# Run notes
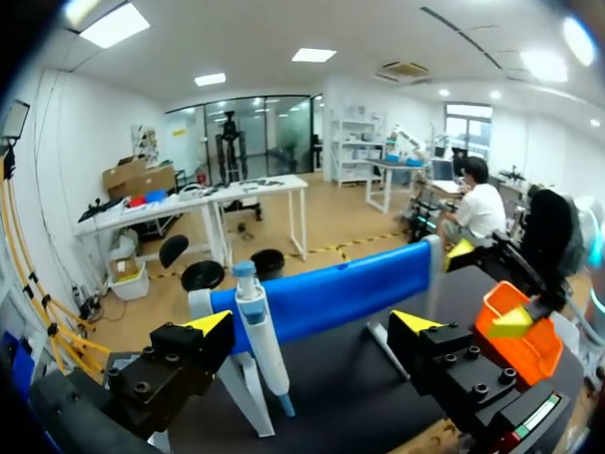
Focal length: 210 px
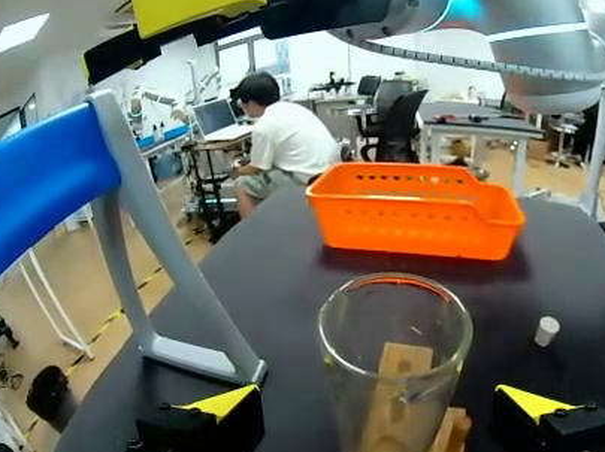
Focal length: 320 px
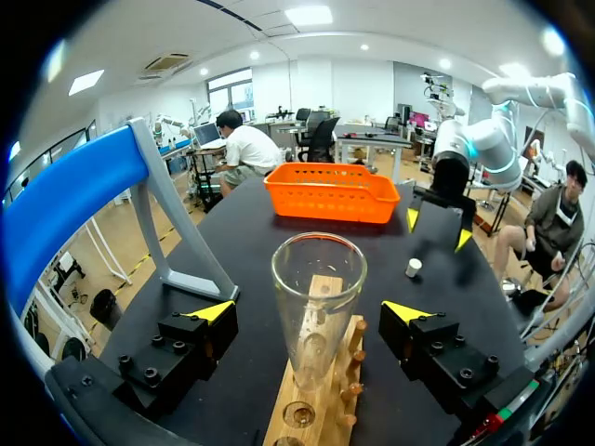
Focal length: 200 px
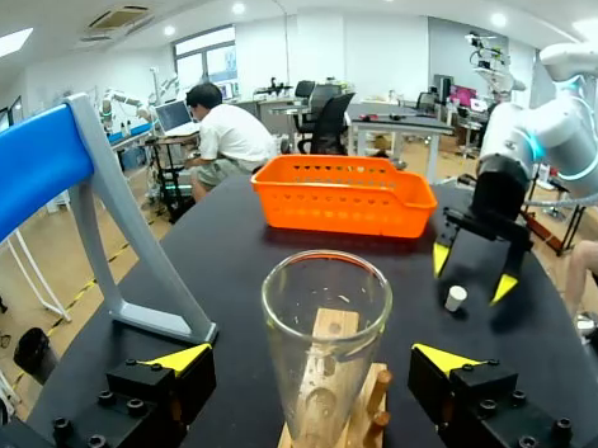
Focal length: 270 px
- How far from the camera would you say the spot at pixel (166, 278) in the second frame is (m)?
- About 2.01 m.
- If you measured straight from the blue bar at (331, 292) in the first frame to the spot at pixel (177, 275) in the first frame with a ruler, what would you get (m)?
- About 2.12 m.
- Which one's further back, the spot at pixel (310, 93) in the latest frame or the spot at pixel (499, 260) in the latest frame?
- The spot at pixel (310, 93) in the latest frame.
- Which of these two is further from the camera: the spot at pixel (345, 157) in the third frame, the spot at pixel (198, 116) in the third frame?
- The spot at pixel (198, 116) in the third frame.
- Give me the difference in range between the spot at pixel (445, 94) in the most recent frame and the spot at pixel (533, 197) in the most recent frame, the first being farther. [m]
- About 1.58 m.
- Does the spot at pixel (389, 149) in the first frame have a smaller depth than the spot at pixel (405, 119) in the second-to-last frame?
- Yes.
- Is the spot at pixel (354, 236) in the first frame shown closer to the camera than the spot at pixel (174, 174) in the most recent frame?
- No.
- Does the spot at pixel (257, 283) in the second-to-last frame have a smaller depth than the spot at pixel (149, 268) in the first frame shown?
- Yes.
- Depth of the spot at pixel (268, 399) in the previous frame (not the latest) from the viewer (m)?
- About 0.15 m.
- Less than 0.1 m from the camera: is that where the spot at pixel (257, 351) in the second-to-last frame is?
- No.
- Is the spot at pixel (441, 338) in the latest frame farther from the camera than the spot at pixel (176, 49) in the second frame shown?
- No.
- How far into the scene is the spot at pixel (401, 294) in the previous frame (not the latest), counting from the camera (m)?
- About 0.27 m.
